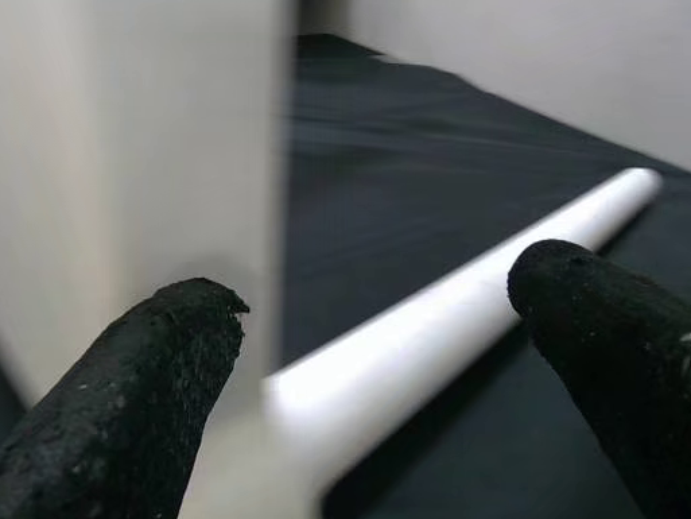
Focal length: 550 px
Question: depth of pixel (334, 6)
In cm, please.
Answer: 77.4 centimeters

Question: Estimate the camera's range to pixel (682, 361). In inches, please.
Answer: 2.4 inches

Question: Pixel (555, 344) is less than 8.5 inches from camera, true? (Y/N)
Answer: Y

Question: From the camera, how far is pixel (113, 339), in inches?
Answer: 2.9 inches

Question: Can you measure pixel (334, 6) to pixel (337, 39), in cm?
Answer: 5.5 centimeters

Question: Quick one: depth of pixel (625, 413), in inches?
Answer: 2.9 inches

